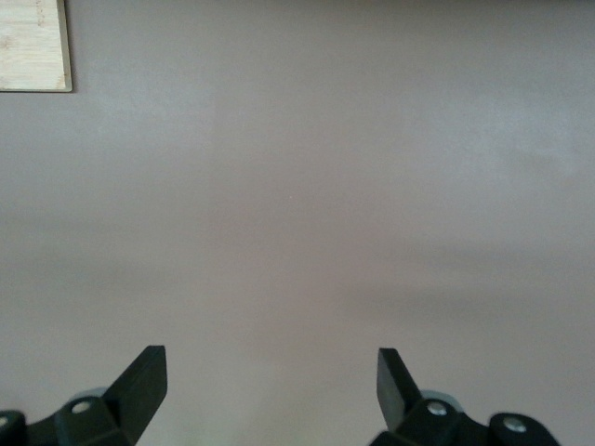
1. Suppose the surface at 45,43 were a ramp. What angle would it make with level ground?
1°
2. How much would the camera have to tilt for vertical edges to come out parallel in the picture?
79°
